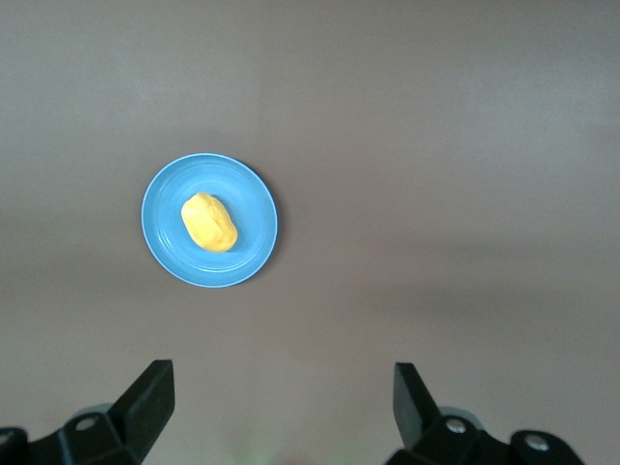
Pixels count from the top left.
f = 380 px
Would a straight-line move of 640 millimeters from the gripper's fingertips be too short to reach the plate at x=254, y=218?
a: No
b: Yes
a
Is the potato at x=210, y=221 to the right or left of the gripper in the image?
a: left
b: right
a
